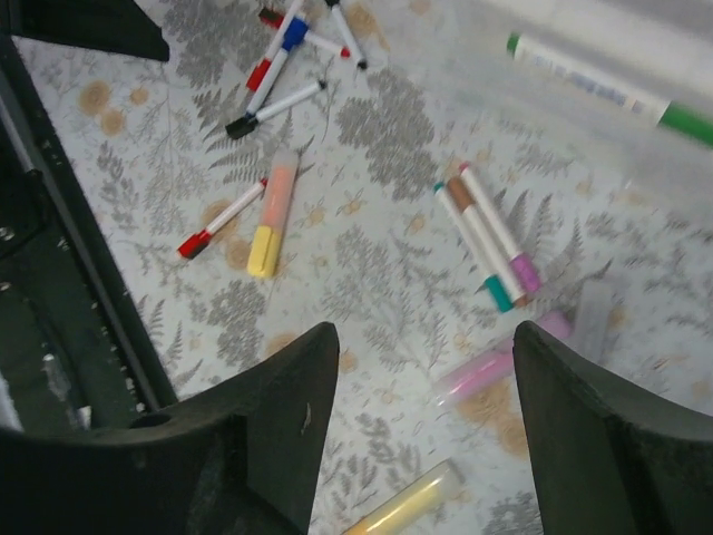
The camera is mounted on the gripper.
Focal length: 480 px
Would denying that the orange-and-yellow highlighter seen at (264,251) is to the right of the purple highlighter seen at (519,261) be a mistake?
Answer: no
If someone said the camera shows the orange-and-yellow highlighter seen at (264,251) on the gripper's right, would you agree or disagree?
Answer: disagree
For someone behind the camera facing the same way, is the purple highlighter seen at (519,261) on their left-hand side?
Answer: no
